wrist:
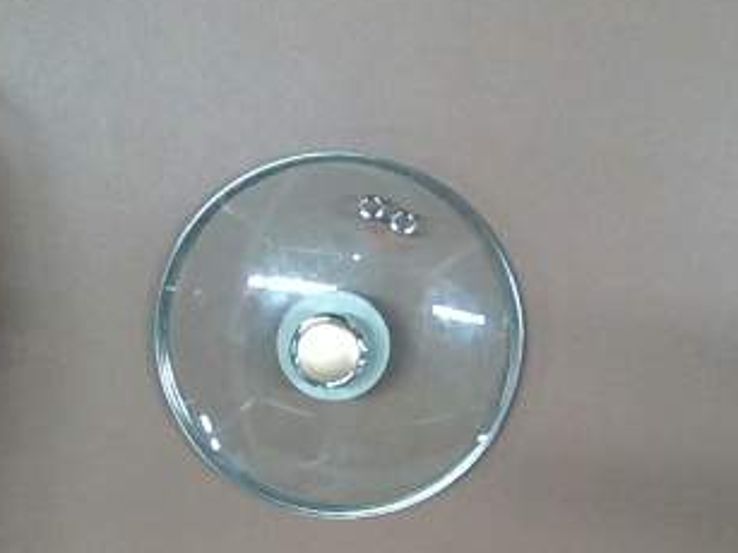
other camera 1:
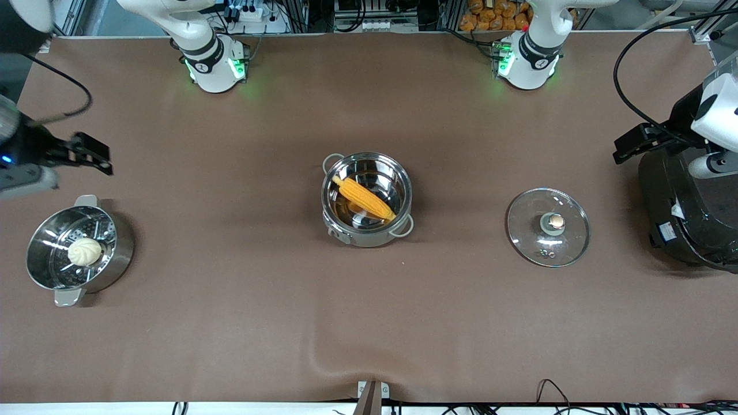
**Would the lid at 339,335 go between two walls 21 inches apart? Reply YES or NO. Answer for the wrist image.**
YES

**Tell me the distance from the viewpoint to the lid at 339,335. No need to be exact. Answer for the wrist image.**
22 inches

